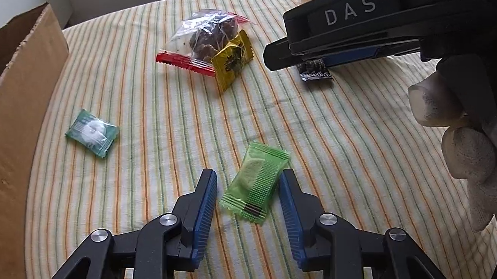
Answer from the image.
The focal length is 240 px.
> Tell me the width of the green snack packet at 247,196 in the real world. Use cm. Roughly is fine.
Around 2 cm
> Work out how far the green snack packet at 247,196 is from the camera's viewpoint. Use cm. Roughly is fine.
Around 12 cm
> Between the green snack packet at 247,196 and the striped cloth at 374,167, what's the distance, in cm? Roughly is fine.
Around 8 cm
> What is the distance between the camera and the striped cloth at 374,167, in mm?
Around 132 mm
